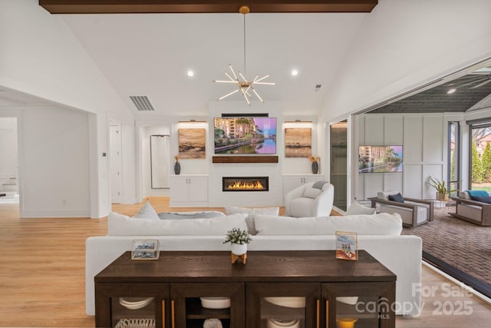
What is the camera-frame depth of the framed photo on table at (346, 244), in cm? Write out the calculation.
Edges: (346, 231), (346, 260)
Real size across the view ≈ 21.1 cm
Size in the image = 260 − 231 = 29 px
Focal length ≈ 250 px
Distance = focal length × real size ÷ size in the image = 250 × 21.1 ÷ 29 = 181.9 cm
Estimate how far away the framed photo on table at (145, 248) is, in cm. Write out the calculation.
Edges: (131, 250), (159, 250)
Real size across the view ≈ 21.5 cm
Size in the image = 159 − 131 = 28 px
Distance = focal length × real size ÷ size in the image = 250 × 21.5 ÷ 28 = 192.0 cm
